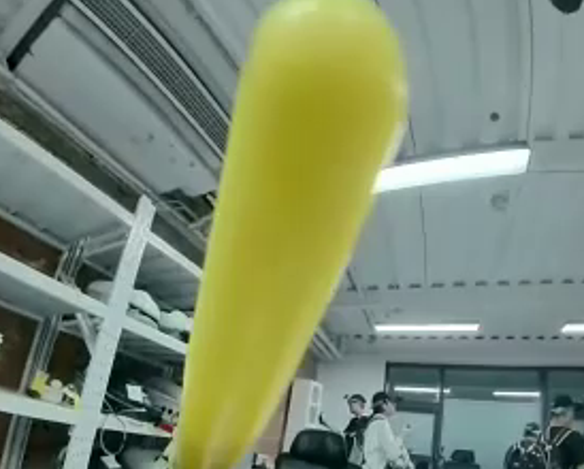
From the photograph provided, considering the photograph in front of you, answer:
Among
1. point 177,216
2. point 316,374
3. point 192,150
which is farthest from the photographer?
point 316,374

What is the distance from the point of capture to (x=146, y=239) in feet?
4.60

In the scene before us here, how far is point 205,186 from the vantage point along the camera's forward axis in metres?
2.25

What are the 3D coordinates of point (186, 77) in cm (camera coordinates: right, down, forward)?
(-50.4, -85.9, 167.3)

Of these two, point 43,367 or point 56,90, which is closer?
point 43,367

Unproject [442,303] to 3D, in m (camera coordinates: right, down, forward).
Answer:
(1.932, 0.783, 4.137)

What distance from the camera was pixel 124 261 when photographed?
125.7cm

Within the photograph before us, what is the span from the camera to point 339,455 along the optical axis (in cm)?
164.0

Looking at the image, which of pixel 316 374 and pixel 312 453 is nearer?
pixel 312 453

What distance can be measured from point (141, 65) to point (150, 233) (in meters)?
0.85

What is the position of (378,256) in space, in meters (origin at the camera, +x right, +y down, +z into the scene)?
(0.901, 0.212, 3.531)

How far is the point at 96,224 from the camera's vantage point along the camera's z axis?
1.41 metres

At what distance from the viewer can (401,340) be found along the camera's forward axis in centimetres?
553.9

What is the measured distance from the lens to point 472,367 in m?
4.95

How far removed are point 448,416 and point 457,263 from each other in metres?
2.85

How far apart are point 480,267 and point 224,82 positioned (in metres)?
3.01

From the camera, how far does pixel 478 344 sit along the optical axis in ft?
16.66

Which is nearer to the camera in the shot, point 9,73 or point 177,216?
point 9,73

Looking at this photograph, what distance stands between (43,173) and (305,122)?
4.656ft

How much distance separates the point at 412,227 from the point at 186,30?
7.721 feet

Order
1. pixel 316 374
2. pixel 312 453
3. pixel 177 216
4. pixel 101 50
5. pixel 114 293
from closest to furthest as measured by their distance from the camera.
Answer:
1. pixel 114 293
2. pixel 101 50
3. pixel 312 453
4. pixel 177 216
5. pixel 316 374

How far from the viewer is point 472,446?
4177mm

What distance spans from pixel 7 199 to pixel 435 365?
19.794 feet
